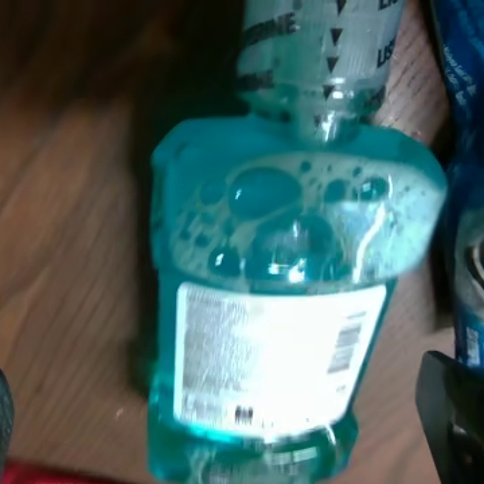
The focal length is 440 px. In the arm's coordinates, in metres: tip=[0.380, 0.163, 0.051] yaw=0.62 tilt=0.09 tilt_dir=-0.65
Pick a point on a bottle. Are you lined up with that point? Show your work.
Bottle: pixel (274, 270)
Spot straight below the gripper: (200, 320)
Gap right in the picture ≈ 0.018 m
Gap up in the picture ≈ 0.018 m
Picture right, in the arm's axes = (cos(yaw), sin(yaw)) = (cos(0.62), sin(0.62)) = (0.814, 0.581)
Picture up, in the arm's axes = (-sin(yaw), cos(yaw)) = (-0.581, 0.814)
Move = gap right · picture right + gap up · picture up = 0.018 · (0.814, 0.581) + 0.018 · (-0.581, 0.814) = (0.004, 0.025) m
Goal = tip + move = (0.380, 0.163) + (0.004, 0.025) = (0.384, 0.188) m
Length of the move = √(0.004² + 0.025²) = 0.025 m
Lined up (within 0.02 m)? 0.025 ≥ 0.02, so no
